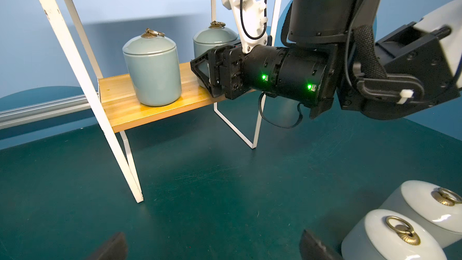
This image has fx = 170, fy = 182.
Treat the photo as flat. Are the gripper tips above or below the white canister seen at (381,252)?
Above.

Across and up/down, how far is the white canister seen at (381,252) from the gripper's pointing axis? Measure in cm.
18.6 centimeters right and 10.6 centimeters down.

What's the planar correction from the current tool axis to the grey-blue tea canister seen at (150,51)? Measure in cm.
8.0 centimeters left and 7.5 centimeters up.

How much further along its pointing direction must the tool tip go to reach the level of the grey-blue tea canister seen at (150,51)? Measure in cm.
18.4 centimeters.

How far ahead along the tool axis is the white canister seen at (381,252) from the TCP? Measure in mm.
54 millimeters.

